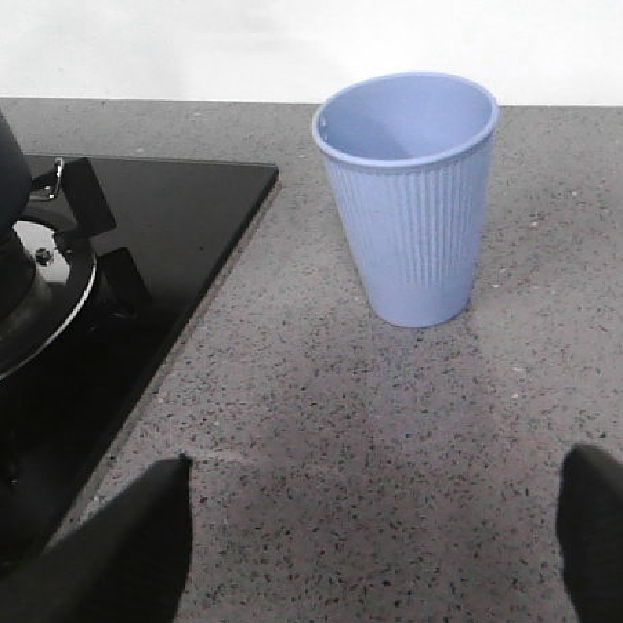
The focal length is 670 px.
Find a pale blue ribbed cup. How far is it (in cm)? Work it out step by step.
Position in the image: (405, 138)
Edges: (390, 75), (466, 305)
Span in pixels = √((466 - 390)² + (305 - 75)²) = 242 px
Actual span ≈ 12.1 cm
Depth = focal length · actual span / span in pixels = 670 · 12.1 / 242 = 33.5 cm
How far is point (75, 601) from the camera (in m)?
0.073
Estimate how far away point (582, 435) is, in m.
0.297
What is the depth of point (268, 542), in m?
0.276
